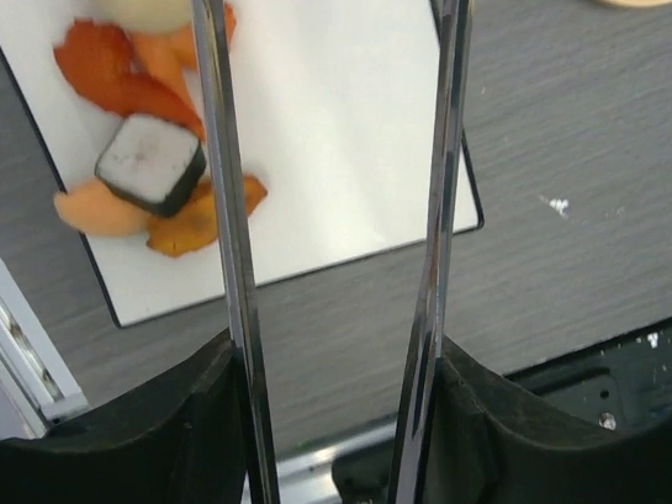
Operator: What's the camera depth reading for point 117,499 in millimetres? Just the number.
Robot: 54
Operator: how far apart point 365,403 and point 409,133
Report lengths in millimetres. Just the number.
Robot: 179
Operator: What distance separates point 409,133 from the camera in millimetres? Just the number.
Robot: 285
Operator: How far would I have to move to get from point 117,499 to point 296,89 in a straight line in millimetres? Just the number.
Robot: 253
Operator: Tell me the distance between point 374,461 and point 538,422. Report lengths in millimetres. Just the number.
Robot: 308
Operator: Would you say point 365,403 lies more than 600 mm from where the camera is?
Robot: No.
Operator: Which is closer to where the photo was taken from, point 538,422 or point 374,461?
Robot: point 538,422
